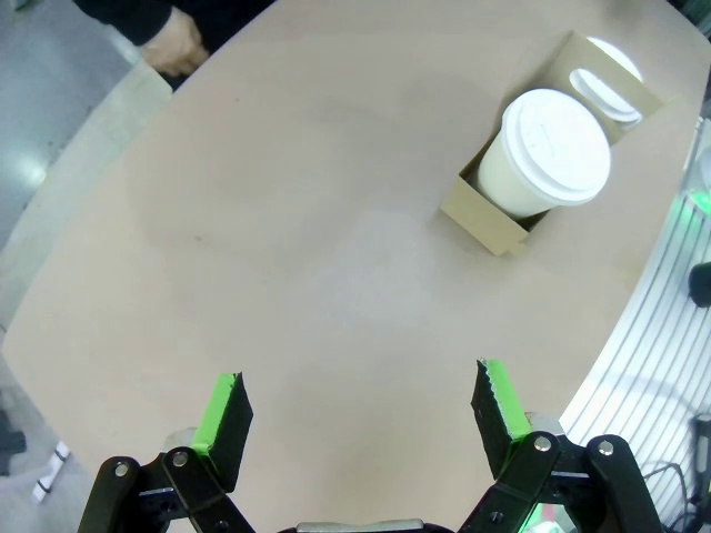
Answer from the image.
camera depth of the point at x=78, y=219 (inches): 17.0
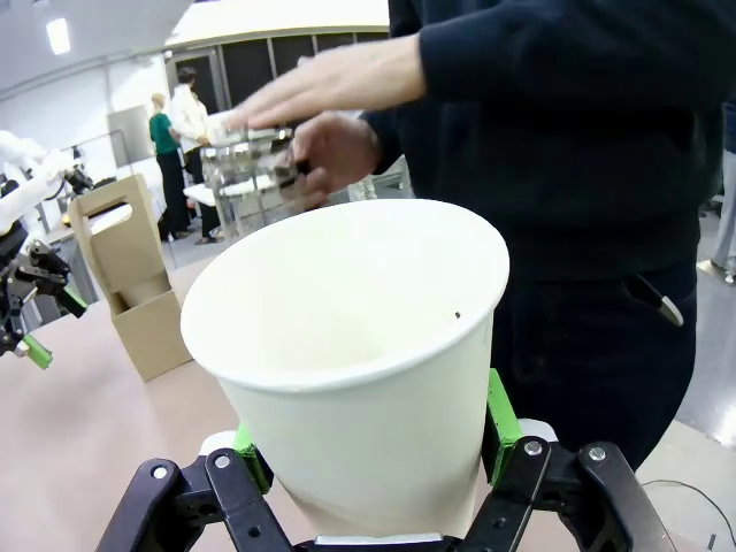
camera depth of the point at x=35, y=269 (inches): 14.1
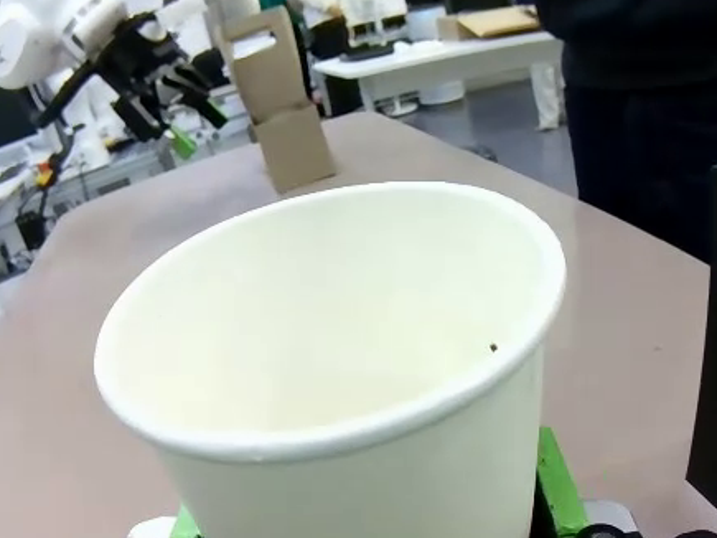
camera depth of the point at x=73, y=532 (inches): 11.2
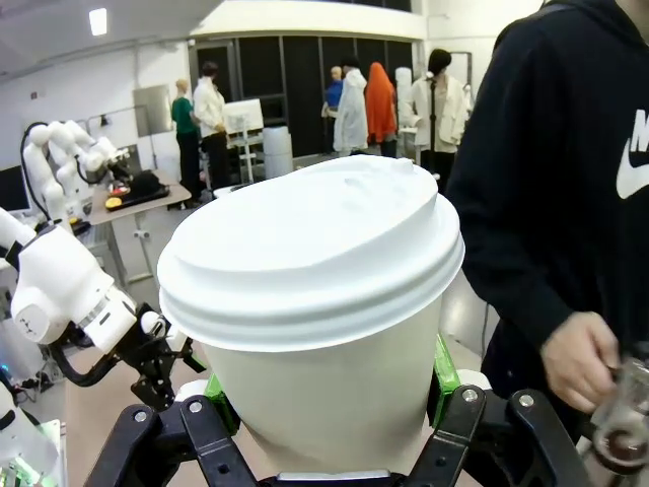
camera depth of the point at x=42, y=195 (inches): 61.9
